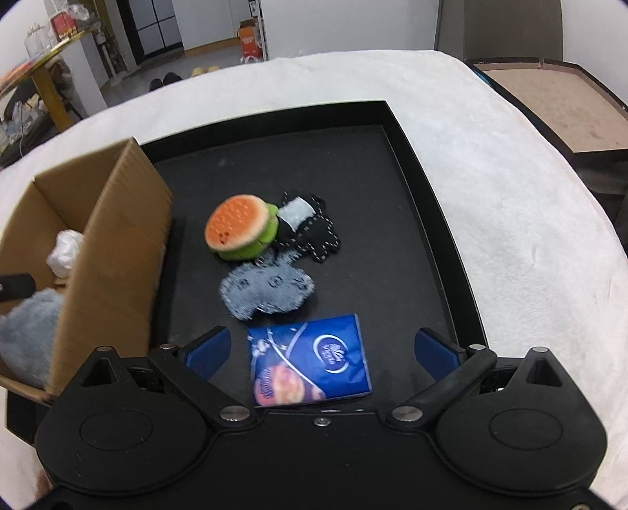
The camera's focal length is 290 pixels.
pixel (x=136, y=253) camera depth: 0.178 meters
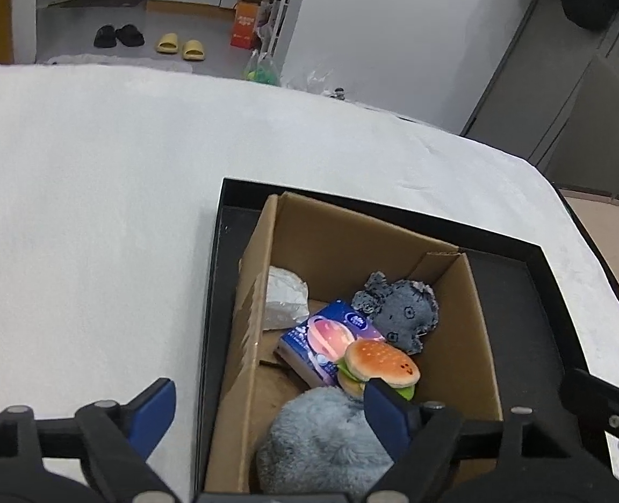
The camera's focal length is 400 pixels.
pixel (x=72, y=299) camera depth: 0.273 meters
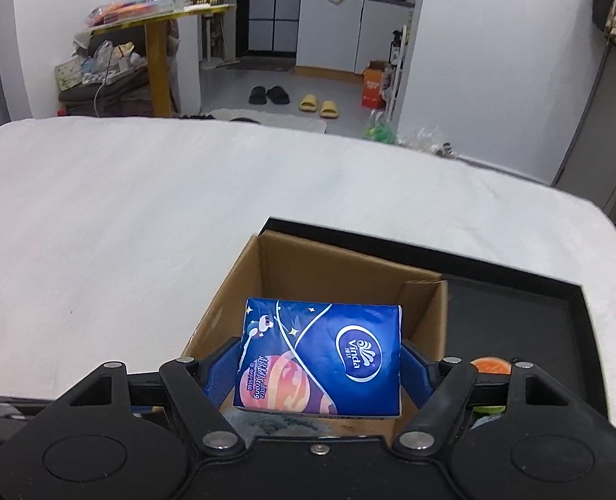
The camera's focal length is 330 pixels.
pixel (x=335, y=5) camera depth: 2.017 meters
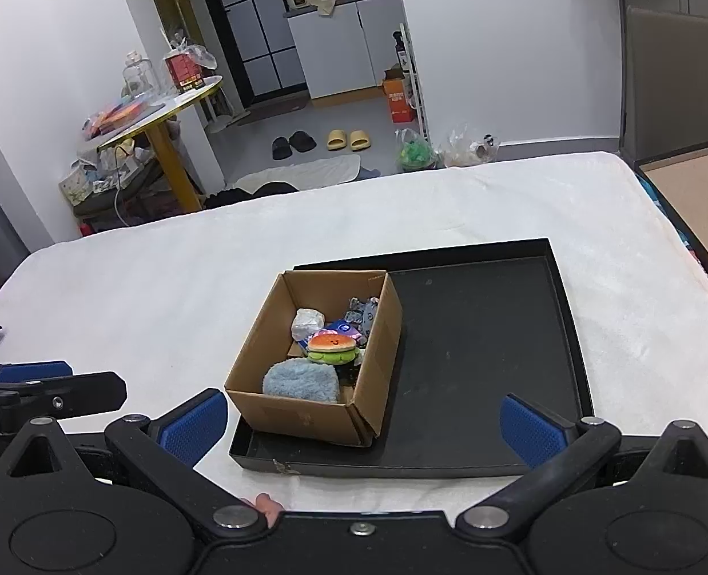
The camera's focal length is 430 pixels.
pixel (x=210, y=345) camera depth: 0.659 meters
